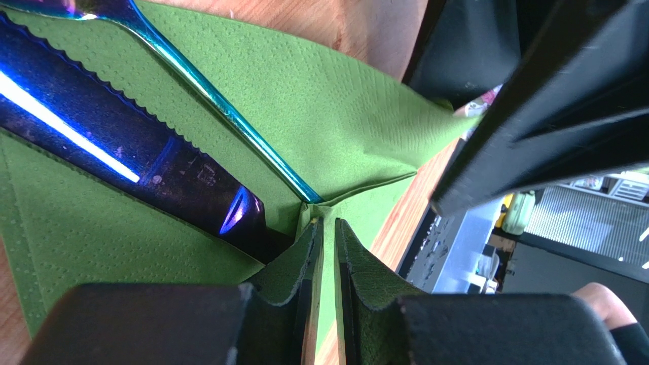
What's the fingertip-to-target distance if the target is the thin iridescent teal handle @ (136, 23), in inches?
Answer: It's 4.1 inches.
How far laterally do the gripper fingers have to travel to be aligned with the green napkin @ (352, 128), in inches?
Answer: From here, 0.5 inches right.
how much further forward from the gripper tips to the green napkin @ (352, 128)
[inches]
Answer: Around 1.6 inches forward.
